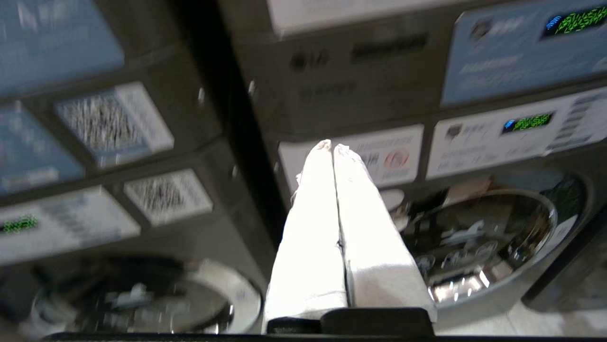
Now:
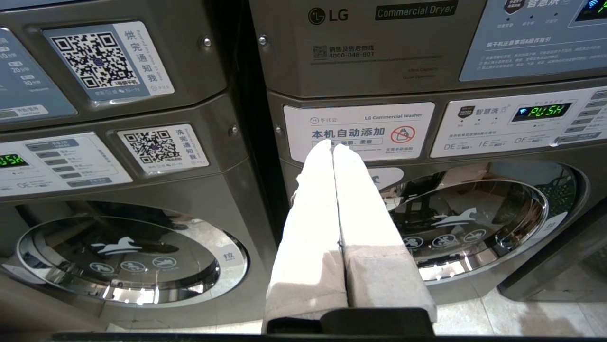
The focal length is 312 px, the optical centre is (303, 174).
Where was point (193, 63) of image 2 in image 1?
[190, 114]
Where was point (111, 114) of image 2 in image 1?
[116, 167]
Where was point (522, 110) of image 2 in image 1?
[508, 123]
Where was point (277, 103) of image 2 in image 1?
[273, 141]
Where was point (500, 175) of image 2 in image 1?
[504, 185]
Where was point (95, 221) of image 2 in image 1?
[108, 273]
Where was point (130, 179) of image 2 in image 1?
[138, 229]
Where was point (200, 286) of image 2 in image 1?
[215, 326]
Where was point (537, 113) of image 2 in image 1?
[522, 125]
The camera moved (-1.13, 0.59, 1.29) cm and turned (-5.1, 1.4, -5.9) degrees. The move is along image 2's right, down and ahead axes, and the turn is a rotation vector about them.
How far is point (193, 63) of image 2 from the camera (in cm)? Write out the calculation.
In image 1: (190, 114)
Lens distortion: small
Without the rotation = (190, 114) rotated by (5.1, -1.4, 5.9) degrees = (187, 72)
Disparity in y = 72 - 63 = 9 px, too small to triangulate
Depth by eye: about 34.6 cm
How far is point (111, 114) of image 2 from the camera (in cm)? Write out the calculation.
In image 1: (116, 167)
Lens distortion: small
Without the rotation = (116, 167) rotated by (5.1, -1.4, 5.9) degrees = (107, 119)
Disparity in y = 119 - 114 = 5 px, too small to triangulate
Depth by eye: about 37.3 cm
